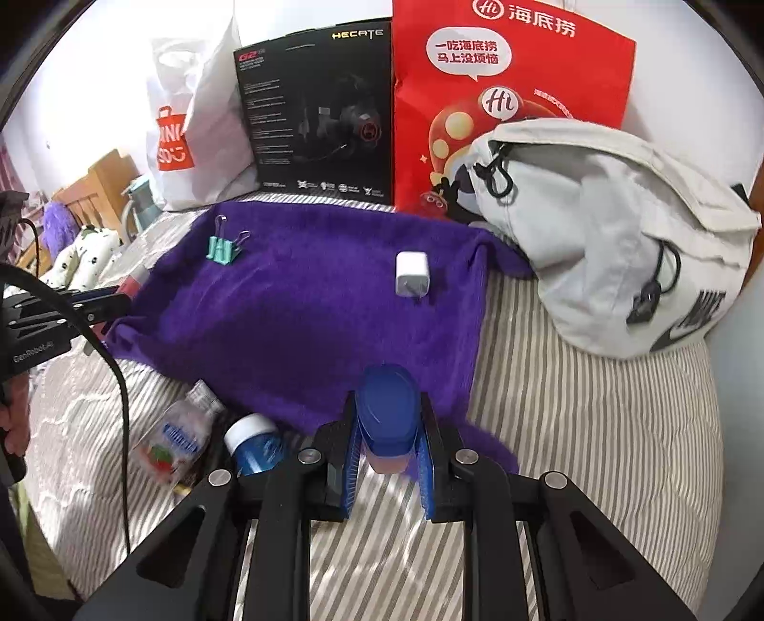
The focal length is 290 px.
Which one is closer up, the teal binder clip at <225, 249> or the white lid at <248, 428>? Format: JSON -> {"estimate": "white lid"}
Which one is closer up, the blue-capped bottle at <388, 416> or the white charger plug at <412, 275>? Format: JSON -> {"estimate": "blue-capped bottle"}
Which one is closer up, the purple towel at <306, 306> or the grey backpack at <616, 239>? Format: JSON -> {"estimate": "grey backpack"}
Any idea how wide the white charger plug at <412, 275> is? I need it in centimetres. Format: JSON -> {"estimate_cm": 2.7}
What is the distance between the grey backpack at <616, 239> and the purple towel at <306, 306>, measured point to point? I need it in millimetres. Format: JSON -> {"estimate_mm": 245}
